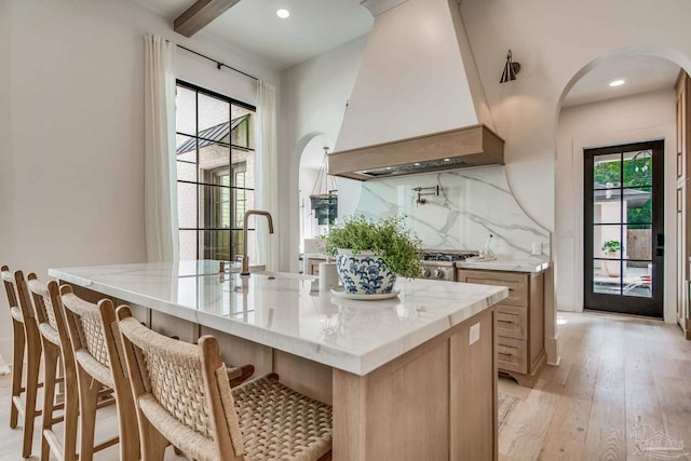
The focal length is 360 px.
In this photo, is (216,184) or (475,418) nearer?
(475,418)

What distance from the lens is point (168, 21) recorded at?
3.86 metres

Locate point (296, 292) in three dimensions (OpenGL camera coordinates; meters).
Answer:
(-0.20, -0.24, -1.42)

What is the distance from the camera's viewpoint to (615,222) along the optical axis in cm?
481

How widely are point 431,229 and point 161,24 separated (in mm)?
3572

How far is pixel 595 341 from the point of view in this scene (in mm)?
3621

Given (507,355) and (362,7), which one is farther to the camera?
(362,7)

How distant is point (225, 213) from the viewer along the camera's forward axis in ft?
15.0

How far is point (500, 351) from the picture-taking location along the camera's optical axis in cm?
268

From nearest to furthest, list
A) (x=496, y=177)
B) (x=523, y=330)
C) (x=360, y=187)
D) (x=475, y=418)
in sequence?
1. (x=475, y=418)
2. (x=523, y=330)
3. (x=496, y=177)
4. (x=360, y=187)

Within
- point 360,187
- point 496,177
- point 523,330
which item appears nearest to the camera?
point 523,330

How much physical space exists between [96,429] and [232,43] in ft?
13.8

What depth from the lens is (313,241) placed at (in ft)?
14.2

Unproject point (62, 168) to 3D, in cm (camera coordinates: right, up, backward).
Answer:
(-247, 54, -312)

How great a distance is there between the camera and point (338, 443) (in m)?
0.80

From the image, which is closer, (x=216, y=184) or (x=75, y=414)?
(x=75, y=414)

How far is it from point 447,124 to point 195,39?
10.3 feet

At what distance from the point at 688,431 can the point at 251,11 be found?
4.81 metres

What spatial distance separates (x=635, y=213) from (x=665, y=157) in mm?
755

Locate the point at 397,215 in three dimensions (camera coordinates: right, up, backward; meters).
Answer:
(0.56, 0.16, -3.85)

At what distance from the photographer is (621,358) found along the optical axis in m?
3.12

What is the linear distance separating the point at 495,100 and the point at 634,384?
2495 mm

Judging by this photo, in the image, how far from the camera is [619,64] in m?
3.86
